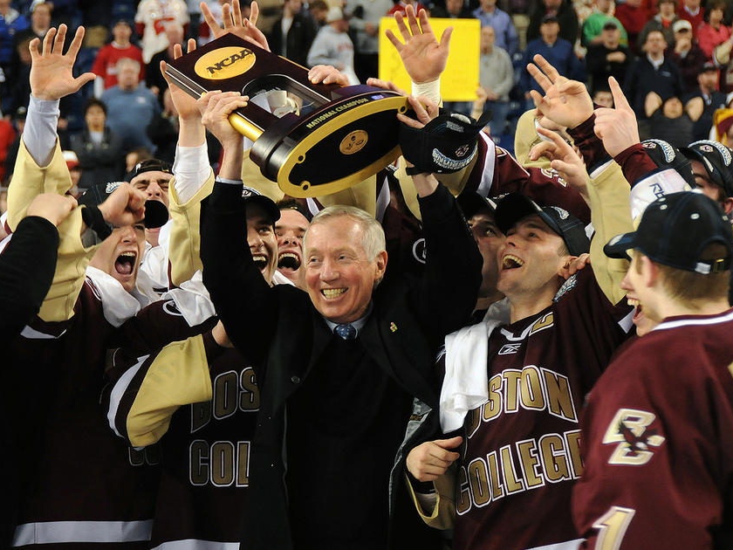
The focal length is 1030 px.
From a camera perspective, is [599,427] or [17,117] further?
[17,117]

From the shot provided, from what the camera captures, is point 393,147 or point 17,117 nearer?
point 393,147

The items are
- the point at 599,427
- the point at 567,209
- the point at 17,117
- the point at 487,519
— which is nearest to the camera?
the point at 599,427

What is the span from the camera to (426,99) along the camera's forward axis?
3.12m

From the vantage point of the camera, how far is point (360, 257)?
127 inches

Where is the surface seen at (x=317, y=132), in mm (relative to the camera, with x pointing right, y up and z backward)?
(-133, 384, -2758)

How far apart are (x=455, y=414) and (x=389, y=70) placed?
20.1 ft

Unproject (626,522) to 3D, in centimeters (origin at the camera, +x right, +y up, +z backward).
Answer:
(54, -51, -212)

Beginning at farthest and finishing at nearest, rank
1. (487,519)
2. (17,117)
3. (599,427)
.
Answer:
1. (17,117)
2. (487,519)
3. (599,427)

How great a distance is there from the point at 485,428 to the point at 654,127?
8.28 meters

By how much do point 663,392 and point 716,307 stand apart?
286 mm

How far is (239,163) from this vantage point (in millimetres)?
3130

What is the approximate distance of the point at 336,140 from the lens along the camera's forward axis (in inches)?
113

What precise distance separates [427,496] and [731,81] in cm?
1019

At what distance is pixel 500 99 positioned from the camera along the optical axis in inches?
442

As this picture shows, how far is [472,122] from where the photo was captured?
2930 millimetres

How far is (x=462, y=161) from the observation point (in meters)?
2.95

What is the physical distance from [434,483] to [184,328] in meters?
1.05

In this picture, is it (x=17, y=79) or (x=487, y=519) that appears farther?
(x=17, y=79)

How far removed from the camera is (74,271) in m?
3.27

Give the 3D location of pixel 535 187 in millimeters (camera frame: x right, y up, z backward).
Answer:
(569, 296, -3466)

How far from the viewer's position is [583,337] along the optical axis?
9.73 feet

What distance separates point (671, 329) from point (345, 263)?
1222 mm
